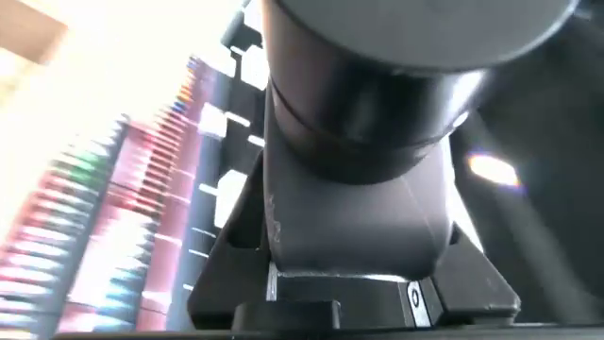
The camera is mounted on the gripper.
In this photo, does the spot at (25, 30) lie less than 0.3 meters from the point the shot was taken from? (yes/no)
No
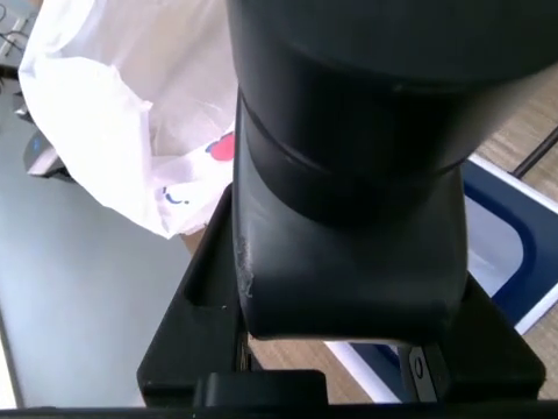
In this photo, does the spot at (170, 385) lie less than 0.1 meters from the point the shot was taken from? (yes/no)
Yes
